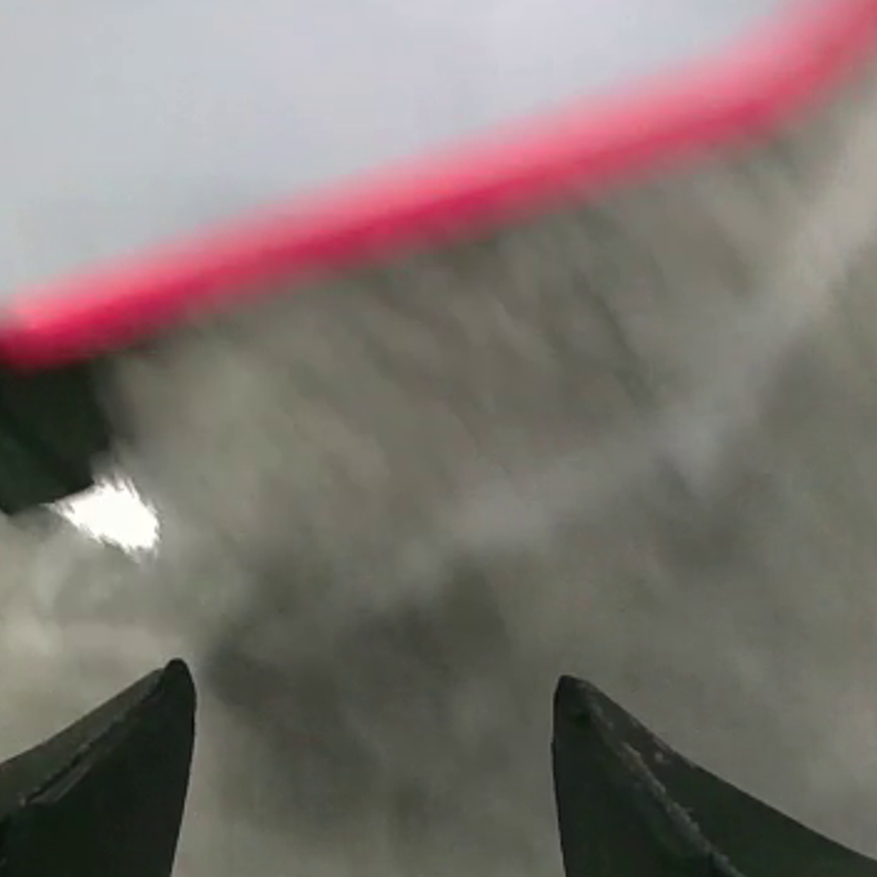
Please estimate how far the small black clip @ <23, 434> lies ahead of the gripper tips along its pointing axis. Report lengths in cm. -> 0.8
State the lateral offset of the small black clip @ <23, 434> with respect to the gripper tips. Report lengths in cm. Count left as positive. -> +4.2
